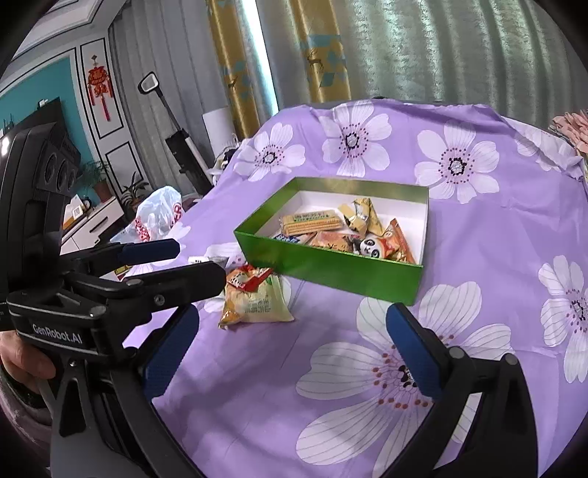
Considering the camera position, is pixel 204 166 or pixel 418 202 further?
pixel 204 166

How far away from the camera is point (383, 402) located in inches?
6.17

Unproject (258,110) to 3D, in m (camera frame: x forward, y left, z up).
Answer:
(1.027, 0.193, 0.684)

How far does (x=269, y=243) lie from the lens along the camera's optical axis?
0.961 ft

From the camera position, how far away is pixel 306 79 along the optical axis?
2.824ft

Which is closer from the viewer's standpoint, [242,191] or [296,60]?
[242,191]

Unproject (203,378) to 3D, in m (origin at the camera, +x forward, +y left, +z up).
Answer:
(0.205, 0.102, -0.153)

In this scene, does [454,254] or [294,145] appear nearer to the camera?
[454,254]

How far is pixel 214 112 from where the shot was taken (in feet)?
3.234

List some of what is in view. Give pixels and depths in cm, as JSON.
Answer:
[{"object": "white plastic bag", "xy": [158, 217], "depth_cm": 75.3}, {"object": "green box", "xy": [346, 276], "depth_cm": 25.8}, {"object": "yellow-green bag", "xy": [257, 300], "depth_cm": 26.7}]

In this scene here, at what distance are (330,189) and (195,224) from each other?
0.316 meters

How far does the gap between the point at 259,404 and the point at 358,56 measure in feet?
3.616

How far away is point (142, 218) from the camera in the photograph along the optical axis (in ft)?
2.375

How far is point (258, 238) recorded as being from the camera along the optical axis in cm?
29.7

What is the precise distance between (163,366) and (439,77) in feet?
3.550

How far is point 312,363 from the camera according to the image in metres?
0.208

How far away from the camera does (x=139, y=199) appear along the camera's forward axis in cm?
179.6

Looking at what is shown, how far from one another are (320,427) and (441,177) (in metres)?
0.534
